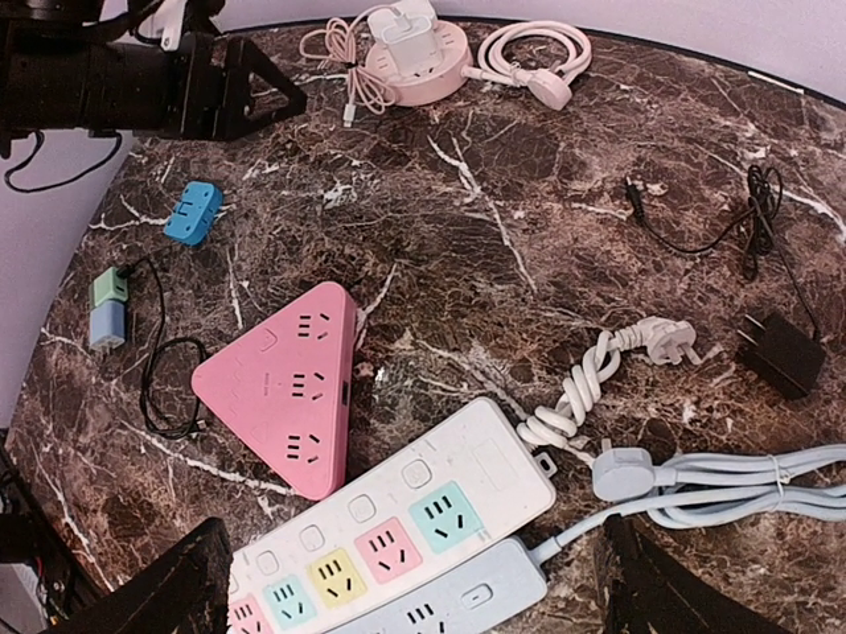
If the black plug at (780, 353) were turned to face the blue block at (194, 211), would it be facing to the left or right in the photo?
left
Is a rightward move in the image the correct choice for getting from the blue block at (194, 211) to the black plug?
yes
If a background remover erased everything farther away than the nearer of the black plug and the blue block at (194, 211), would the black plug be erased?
no
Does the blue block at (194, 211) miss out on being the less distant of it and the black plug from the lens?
yes
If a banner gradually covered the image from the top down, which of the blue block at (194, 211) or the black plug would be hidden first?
the blue block
